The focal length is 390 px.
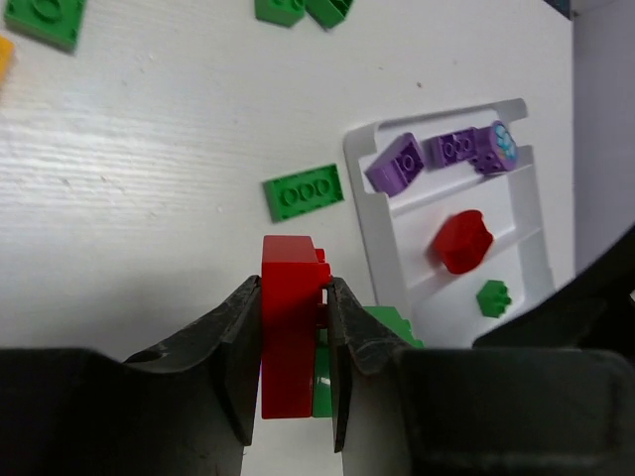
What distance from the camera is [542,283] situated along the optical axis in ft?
1.628

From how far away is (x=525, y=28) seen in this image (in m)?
0.521

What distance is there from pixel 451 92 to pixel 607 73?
408 mm

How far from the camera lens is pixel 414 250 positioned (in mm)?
386

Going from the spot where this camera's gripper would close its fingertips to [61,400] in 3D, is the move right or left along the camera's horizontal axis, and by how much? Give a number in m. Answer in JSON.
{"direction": "left", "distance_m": 0.016}

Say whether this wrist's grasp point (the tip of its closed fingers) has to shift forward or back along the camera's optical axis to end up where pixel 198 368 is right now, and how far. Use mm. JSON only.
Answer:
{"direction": "back", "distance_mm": 87}

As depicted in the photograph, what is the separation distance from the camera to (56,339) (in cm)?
21.4

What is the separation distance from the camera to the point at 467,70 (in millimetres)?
443

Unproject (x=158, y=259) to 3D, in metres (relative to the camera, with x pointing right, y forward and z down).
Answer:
(-0.096, 0.246, 0.011)

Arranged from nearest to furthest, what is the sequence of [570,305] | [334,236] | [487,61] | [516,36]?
[570,305], [334,236], [487,61], [516,36]

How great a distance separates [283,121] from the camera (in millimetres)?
299

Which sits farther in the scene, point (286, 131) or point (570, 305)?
point (286, 131)

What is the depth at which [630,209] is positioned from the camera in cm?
61.3

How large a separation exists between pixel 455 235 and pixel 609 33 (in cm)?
54.0

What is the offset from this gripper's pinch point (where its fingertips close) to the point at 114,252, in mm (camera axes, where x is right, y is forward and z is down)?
(-111, 82, -10)

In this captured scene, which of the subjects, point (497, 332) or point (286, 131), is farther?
point (286, 131)

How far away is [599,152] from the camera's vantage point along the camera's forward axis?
0.642 m

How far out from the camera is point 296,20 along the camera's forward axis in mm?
291

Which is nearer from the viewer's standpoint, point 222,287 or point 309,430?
point 222,287

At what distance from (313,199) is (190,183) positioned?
9.6 centimetres

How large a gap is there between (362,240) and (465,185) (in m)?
0.167

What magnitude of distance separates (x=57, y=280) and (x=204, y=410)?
194 mm

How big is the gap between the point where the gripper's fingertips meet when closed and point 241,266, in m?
0.138

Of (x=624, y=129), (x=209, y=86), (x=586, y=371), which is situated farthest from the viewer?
(x=624, y=129)

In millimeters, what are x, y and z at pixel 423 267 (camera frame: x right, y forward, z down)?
(114, 394, 26)

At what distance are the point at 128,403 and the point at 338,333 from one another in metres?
0.053

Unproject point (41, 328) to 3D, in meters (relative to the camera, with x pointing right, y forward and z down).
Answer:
(-0.147, 0.210, 0.047)
